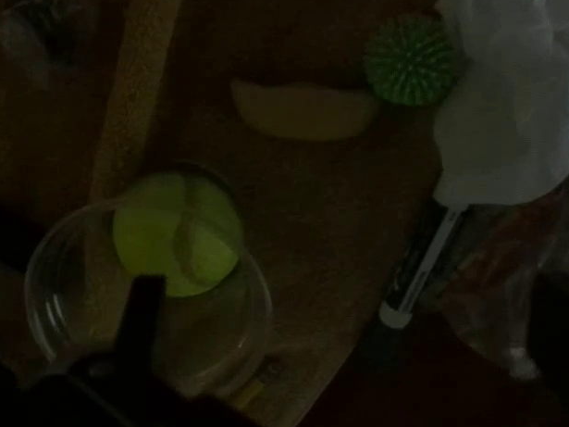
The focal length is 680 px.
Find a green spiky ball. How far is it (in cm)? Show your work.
Location: (411, 57)
Edges: (387, 22), (432, 103)
Span in pixels = sqrt((432 - 387)^2 + (103 - 22)^2) = 93 px
Real span: about 3.9 cm
Depth = focal length * real span / span in pixels = 680 * 3.9 / 93 = 28.5 cm
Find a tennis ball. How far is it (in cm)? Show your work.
Location: (177, 222)
Edges: (112, 234), (241, 234)
Span in pixels = 241 - 112 = 129 px
Real span: about 5.9 cm
Depth = focal length * real span / span in pixels = 680 * 5.9 / 129 = 31.1 cm
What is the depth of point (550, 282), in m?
0.15
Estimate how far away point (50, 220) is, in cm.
36.8
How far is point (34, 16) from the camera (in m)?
0.29
